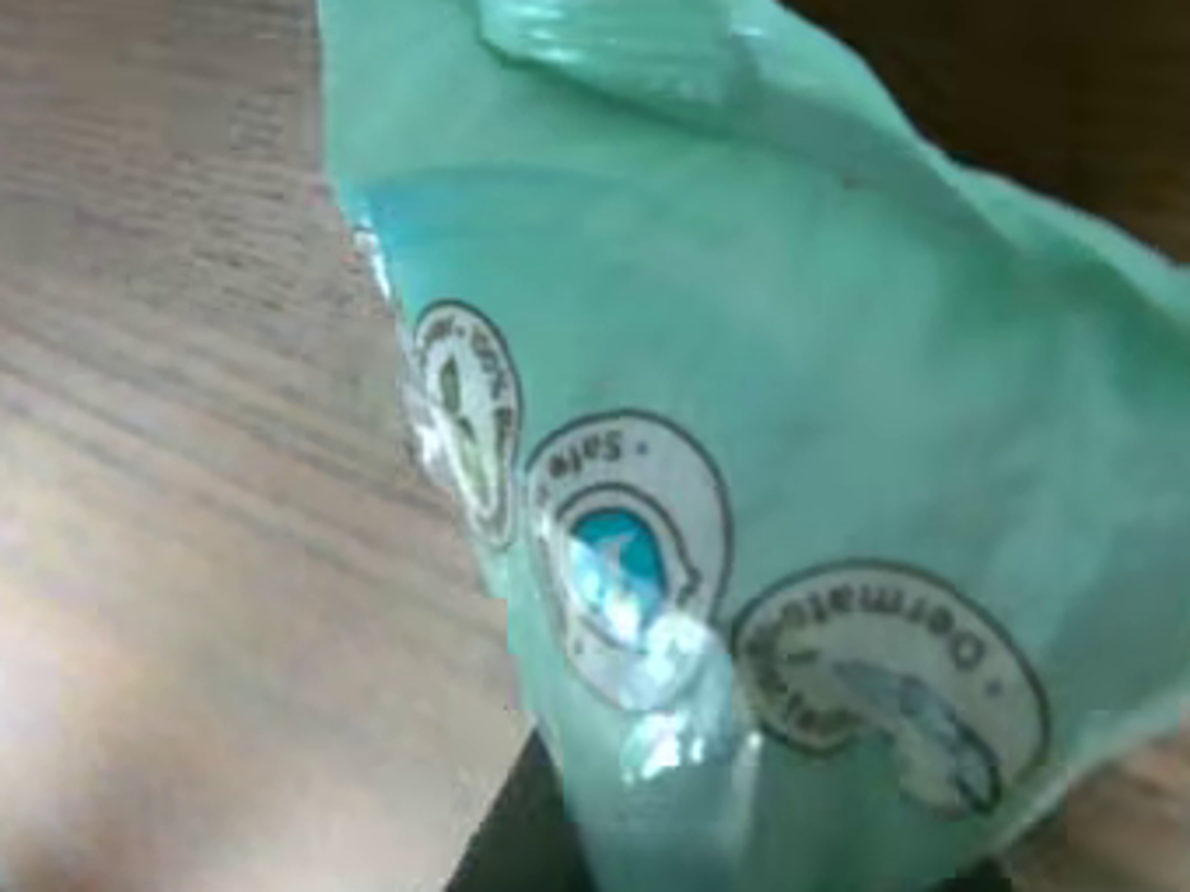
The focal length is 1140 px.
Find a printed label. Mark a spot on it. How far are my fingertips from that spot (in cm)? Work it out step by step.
Where the fingertips would meet: at (719, 746), depth ≈ 9.5 cm
Printed label: at (866, 648), depth ≈ 6.1 cm
Forward = object depth - fingertip depth = 6.1 - 9.5 = -3.4 cm
Right of the fingertips ≈ 0.8 cm
Down from the fingertips ≈ -1.8 cm
Total distance = sqrt(forward^2 + right^2 + down^2) = sqrt((-3.4)^2 + 0.8^2 + (-1.8)^2) = 3.9 cm
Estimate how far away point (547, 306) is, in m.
0.069
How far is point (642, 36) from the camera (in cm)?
7.4
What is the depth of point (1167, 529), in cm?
6.2
